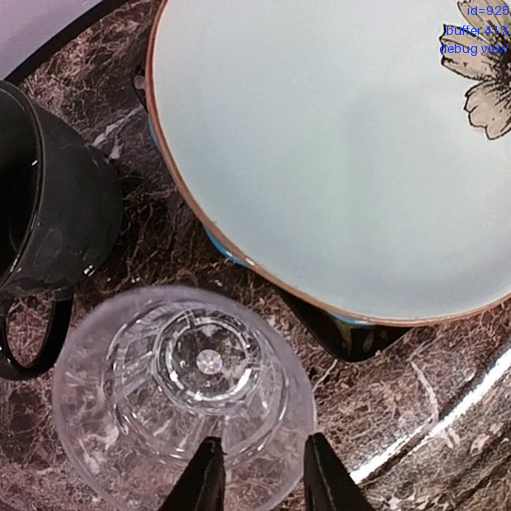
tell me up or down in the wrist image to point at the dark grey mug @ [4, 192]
up
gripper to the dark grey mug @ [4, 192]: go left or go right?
left
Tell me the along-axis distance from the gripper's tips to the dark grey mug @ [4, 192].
11.0 centimetres
